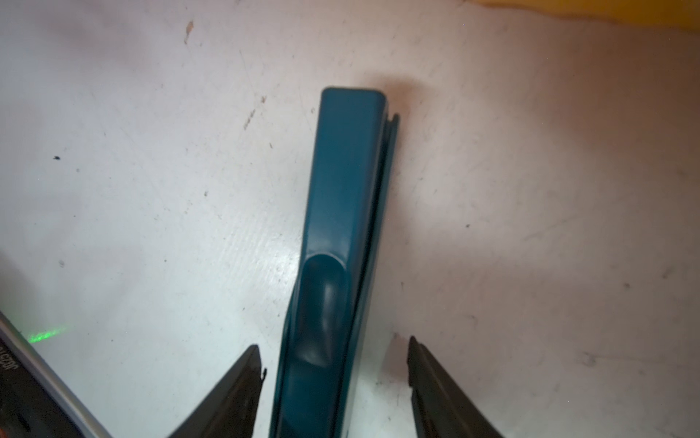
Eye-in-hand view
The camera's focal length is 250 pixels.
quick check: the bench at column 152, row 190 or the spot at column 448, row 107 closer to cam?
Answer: the spot at column 448, row 107
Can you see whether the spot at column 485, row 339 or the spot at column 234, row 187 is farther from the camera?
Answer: the spot at column 234, row 187
